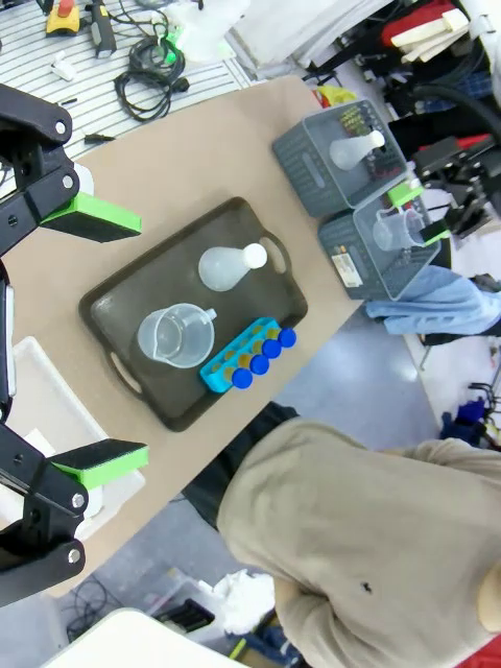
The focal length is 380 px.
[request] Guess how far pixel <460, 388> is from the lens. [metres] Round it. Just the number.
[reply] 3.0
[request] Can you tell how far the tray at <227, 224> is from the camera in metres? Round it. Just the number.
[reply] 0.7
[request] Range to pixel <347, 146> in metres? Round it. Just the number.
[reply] 0.8
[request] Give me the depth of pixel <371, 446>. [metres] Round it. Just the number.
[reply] 2.3
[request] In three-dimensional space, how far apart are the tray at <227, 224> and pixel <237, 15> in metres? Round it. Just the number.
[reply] 0.6
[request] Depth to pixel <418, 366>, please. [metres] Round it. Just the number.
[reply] 2.6
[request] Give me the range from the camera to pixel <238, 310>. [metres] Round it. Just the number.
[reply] 0.7
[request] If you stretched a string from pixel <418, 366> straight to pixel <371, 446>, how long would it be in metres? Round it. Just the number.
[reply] 0.7
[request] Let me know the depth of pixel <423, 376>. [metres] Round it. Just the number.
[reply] 2.6
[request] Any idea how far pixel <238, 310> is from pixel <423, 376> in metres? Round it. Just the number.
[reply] 2.4
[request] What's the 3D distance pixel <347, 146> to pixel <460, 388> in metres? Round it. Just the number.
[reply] 2.9
